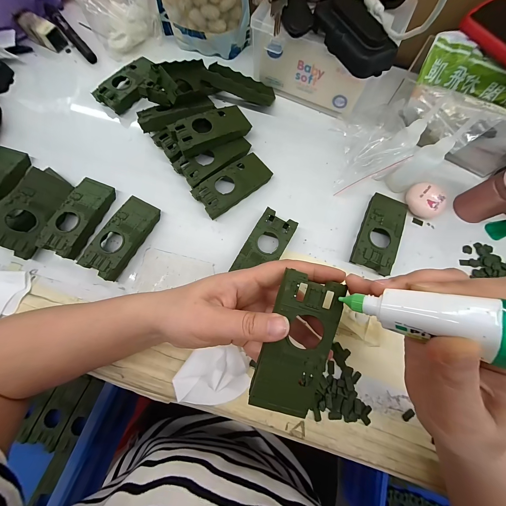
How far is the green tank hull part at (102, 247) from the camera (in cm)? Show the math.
Edges: (149, 204), (98, 275)
Actual span across the line of sight ≈ 11.1 cm
Span in the image = sqrt((149 - 98)^2 + (275 - 204)^2) = 87 px
Focal length ≈ 220 px
Depth = focal length * actual span / span in the image = 220 * 11.1 / 87 = 28.1 cm
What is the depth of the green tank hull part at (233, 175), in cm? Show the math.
Edges: (203, 205), (263, 162)
Actual span across the line of sight ≈ 9.9 cm
Span in the image = sqrt((263 - 203)^2 + (205 - 162)^2) = 74 px
Depth = focal length * actual span / span in the image = 220 * 9.9 / 74 = 29.4 cm
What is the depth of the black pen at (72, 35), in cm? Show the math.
Edges: (44, 4), (94, 64)
Actual span across the line of sight ≈ 12.8 cm
Span in the image = sqrt((94 - 44)^2 + (64 - 4)^2) = 78 px
Depth = focal length * actual span / span in the image = 220 * 12.8 / 78 = 36.1 cm
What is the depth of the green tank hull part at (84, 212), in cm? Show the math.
Edges: (101, 183), (55, 253)
Actual span across the line of sight ≈ 10.8 cm
Span in the image = sqrt((101 - 55)^2 + (253 - 183)^2) = 84 px
Depth = focal length * actual span / span in the image = 220 * 10.8 / 84 = 28.3 cm
